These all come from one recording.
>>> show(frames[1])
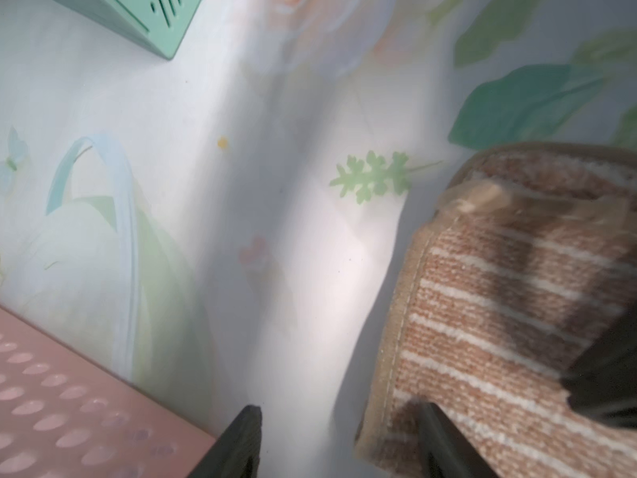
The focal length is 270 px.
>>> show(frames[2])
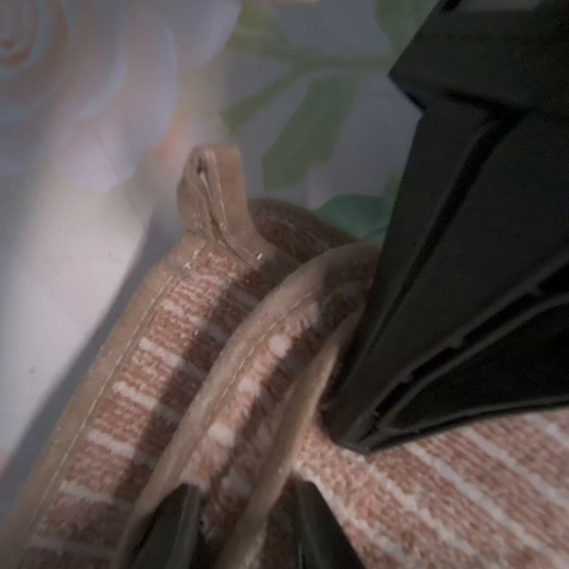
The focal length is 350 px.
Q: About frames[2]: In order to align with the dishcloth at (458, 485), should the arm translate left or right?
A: right
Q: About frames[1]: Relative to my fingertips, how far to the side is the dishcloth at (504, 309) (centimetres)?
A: 5.8 to the right
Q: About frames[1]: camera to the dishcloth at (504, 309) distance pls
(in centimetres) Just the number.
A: 9.6
